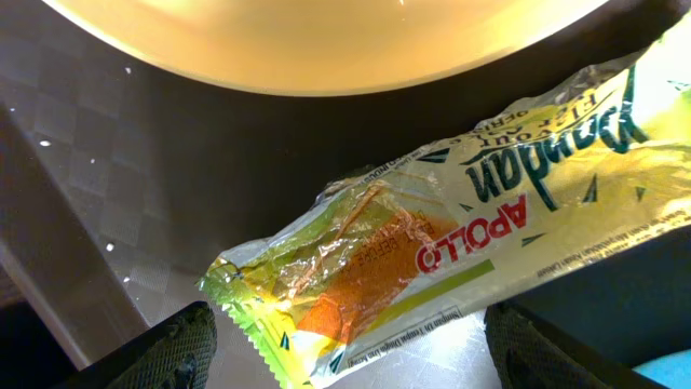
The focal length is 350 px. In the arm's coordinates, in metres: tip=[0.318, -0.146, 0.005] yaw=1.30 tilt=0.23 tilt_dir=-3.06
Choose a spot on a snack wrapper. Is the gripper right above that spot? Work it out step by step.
Snack wrapper: pixel (524, 198)
Spot straight below the gripper: (344, 319)
Gap right in the image ≈ 0.041 m
Gap up in the image ≈ 0.036 m
Image right, in the arm's axes = (cos(yaw), sin(yaw)) = (cos(1.30), sin(1.30)) = (0.267, 0.964)
Image up, in the arm's axes = (-sin(yaw), cos(yaw)) = (-0.964, 0.267)
Move = gap right · image right + gap up · image up = 0.041 · (0.267, 0.964) + 0.036 · (-0.964, 0.267) = (-0.024, 0.049) m
New position = tip + move = (0.318, -0.146) + (-0.024, 0.049) = (0.294, -0.097) m
Length of the move = √((-0.024)² + 0.049²) = 0.055 m
Lined up (within 0.02 m)? 0.055 ≥ 0.02, so no
